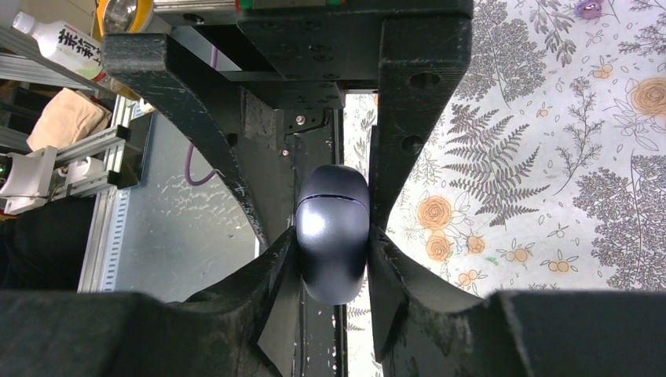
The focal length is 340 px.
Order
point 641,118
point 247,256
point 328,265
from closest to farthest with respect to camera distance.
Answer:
1. point 328,265
2. point 641,118
3. point 247,256

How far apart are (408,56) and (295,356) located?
0.087 m

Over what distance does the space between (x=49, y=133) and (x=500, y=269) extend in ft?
4.740

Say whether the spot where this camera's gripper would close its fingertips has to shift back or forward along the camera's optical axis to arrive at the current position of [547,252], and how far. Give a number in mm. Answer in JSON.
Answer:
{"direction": "forward", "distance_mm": 182}

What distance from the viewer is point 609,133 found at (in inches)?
13.13

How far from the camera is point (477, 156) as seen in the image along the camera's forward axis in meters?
0.387

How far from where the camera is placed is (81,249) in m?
0.723

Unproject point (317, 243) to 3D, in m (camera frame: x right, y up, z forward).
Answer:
(-0.006, -0.018, 0.119)

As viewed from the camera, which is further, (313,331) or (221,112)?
(313,331)

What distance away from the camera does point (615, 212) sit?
315 millimetres

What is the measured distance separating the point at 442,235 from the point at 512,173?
100mm

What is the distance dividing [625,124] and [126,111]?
2.963 feet

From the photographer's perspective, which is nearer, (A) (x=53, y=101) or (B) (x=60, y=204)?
(B) (x=60, y=204)

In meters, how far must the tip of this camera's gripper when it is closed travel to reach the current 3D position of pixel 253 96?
0.072

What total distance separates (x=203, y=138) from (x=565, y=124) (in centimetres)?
37.2

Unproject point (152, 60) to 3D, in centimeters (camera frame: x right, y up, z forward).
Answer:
(-5.0, 3.6, 9.2)

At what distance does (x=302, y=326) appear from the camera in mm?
429

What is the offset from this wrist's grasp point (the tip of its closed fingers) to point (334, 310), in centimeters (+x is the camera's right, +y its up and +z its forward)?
(-0.1, -12.7, 26.8)

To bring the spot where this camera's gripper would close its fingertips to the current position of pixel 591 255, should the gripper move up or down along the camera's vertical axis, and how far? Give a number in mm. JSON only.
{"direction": "down", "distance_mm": 41}

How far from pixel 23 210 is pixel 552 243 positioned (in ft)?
3.554

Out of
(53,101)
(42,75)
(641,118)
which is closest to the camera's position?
(641,118)

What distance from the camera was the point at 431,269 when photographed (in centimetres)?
37.9

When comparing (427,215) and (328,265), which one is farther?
(427,215)

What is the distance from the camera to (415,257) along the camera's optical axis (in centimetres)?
39.0

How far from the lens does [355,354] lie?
39.3 centimetres

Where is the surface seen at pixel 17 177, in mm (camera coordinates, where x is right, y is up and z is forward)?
(-730, 33, 770)

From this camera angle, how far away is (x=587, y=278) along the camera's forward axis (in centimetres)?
31.2
